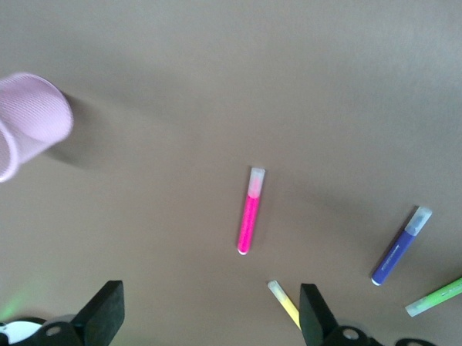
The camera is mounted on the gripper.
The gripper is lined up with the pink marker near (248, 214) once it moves 1.3 in to the right and 0.4 in up.
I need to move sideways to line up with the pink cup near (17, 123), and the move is 7.4 in to the left.
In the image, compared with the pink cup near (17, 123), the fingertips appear lower.
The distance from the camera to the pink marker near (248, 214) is 15.1 in.
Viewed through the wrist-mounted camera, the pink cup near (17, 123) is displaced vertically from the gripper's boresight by 4.4 in up.
